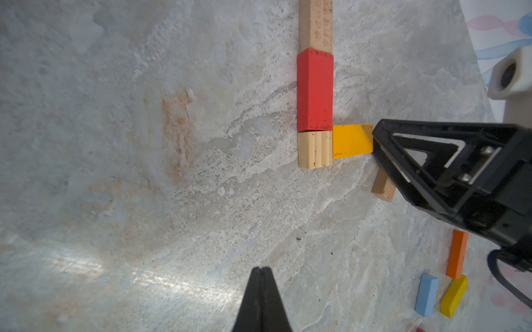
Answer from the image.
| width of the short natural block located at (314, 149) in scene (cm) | 3.2 |
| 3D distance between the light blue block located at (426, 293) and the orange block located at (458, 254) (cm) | 13.2 |
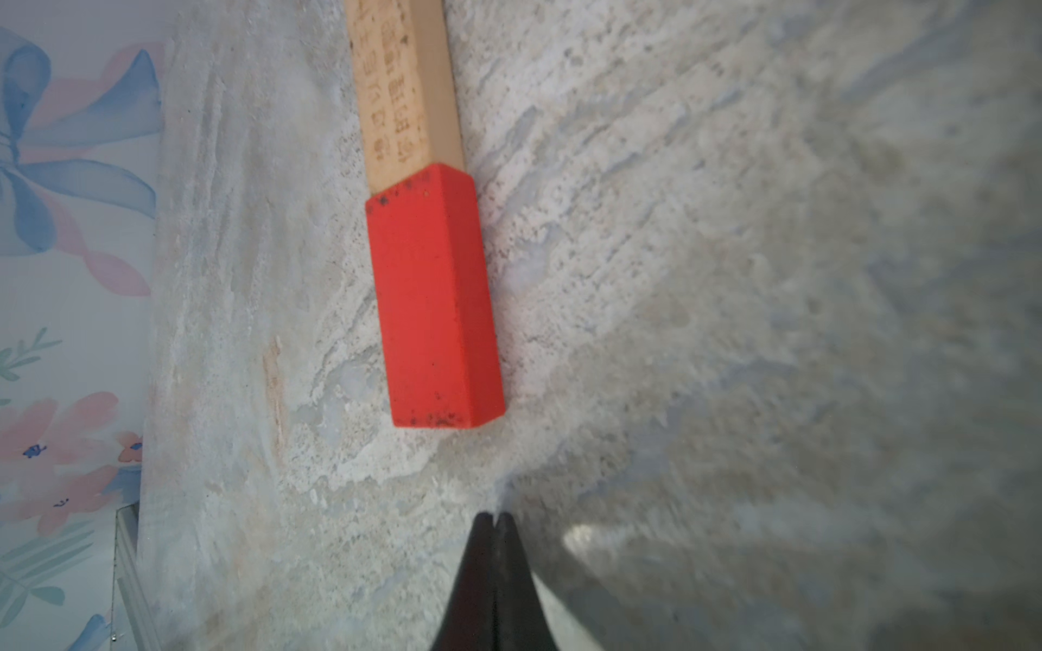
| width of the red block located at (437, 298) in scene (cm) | 3.1 |
